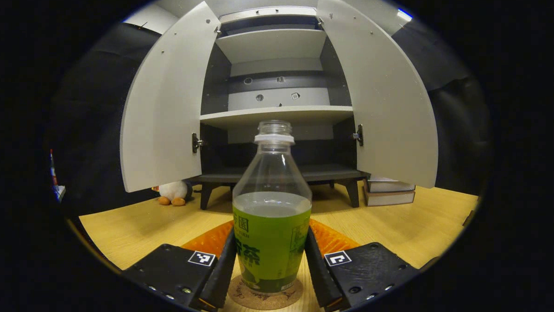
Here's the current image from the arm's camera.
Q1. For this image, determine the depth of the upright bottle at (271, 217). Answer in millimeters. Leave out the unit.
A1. 84

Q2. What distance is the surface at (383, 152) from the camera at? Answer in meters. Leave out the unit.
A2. 0.241

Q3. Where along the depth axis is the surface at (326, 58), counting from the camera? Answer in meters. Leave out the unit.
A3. 0.486

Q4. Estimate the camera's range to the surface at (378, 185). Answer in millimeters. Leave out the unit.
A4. 359

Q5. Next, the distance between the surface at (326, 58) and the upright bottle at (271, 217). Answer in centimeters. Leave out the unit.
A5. 69.8

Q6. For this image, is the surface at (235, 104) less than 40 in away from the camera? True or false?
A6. True

